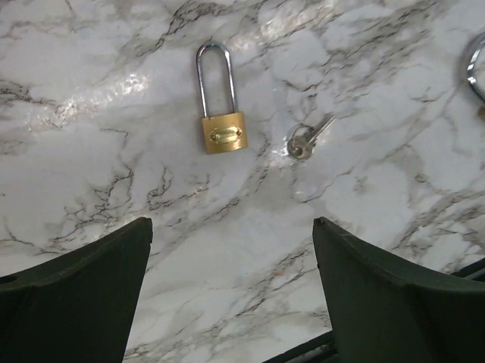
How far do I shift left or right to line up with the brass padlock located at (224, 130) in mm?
7 mm left
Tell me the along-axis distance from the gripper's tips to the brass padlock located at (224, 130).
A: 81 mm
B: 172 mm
A
